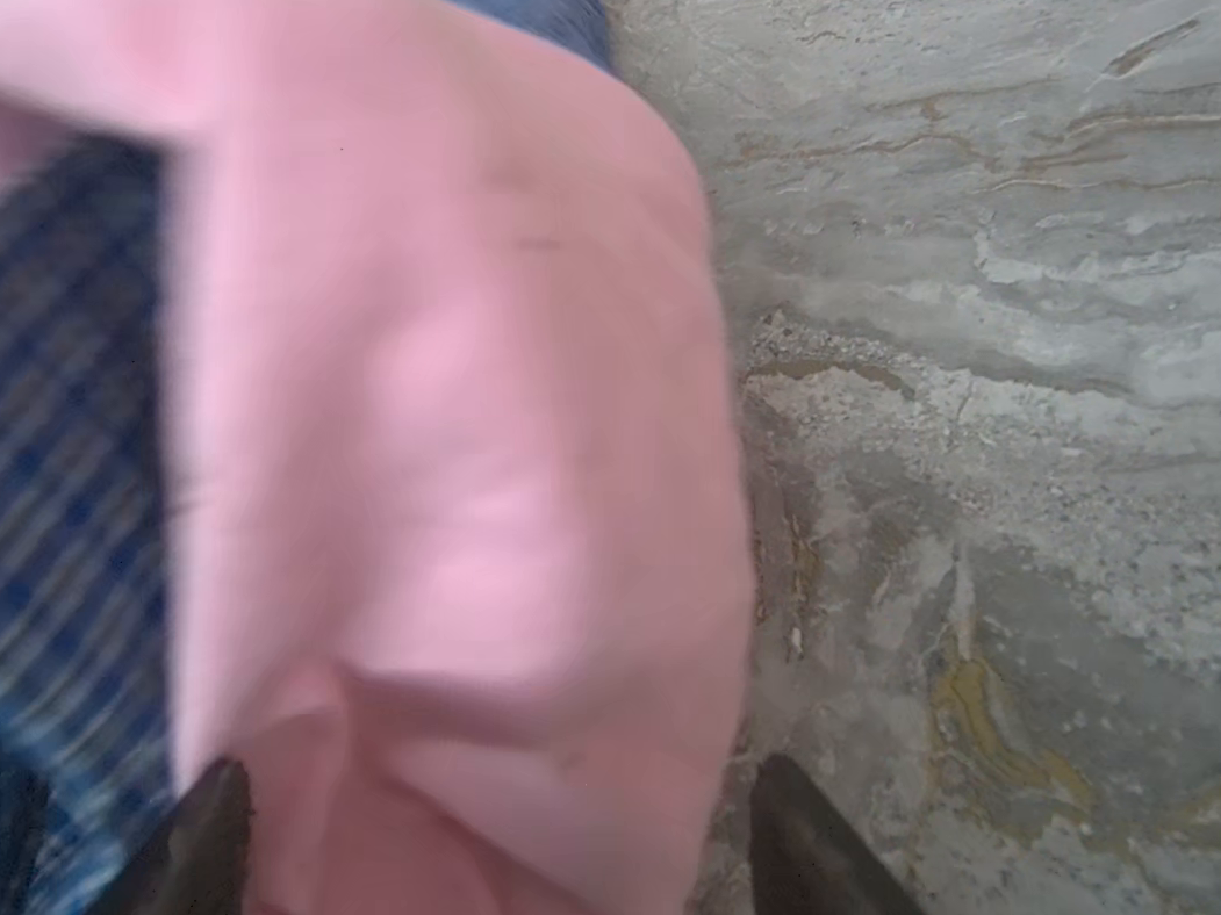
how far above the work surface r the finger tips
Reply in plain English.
The tool tip's height over the work surface is 88 millimeters.
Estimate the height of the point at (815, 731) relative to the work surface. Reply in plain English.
Relative to the work surface, the height of the point at (815, 731) is 0 millimeters.
